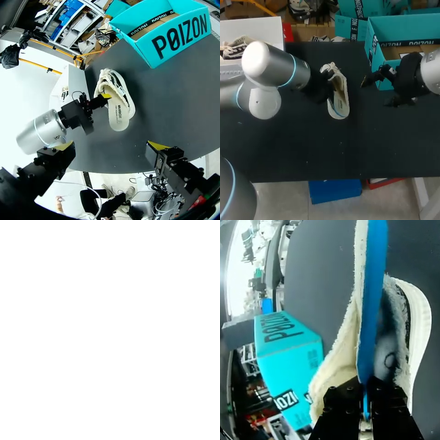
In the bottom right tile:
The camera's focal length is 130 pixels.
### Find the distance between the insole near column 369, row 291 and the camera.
2.9in

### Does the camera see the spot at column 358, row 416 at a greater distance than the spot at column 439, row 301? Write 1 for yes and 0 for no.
0

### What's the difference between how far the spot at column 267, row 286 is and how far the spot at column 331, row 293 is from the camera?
44.0in

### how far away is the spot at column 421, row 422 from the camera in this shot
4.5in

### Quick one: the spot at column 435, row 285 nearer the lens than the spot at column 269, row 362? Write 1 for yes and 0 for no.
1

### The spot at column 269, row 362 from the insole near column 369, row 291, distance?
9.1in

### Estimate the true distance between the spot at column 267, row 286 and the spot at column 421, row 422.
65.9in

